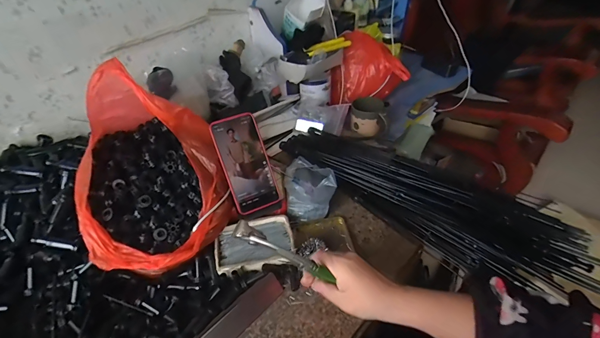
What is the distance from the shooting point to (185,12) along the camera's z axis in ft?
2.26

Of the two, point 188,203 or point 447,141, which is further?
point 447,141

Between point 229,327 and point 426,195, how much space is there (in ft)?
1.28

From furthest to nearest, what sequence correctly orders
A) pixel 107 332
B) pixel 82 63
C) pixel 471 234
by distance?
pixel 82 63 > pixel 471 234 > pixel 107 332

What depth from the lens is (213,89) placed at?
0.70 m

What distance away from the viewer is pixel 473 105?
1257mm

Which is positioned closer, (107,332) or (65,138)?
(107,332)

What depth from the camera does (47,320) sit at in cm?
38.5

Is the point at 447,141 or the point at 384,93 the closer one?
the point at 384,93

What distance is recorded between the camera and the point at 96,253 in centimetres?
40.5

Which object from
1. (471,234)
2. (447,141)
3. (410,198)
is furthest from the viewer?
(447,141)

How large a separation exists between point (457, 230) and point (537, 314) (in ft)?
0.70

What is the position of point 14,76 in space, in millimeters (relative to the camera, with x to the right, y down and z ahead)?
(-521, -169, 532)

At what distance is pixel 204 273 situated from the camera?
0.47m

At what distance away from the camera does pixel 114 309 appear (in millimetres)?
414

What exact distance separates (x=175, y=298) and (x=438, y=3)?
1.20m

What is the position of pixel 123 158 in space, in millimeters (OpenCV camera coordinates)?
(-282, -16, 466)

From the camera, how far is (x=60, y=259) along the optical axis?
418 millimetres

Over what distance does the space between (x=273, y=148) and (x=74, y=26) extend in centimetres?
46.1

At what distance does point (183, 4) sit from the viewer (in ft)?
2.22

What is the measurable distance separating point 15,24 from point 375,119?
74.5 cm

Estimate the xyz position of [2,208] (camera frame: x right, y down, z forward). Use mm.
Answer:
(-490, 66, 481)

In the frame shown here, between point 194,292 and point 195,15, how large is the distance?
0.62 metres
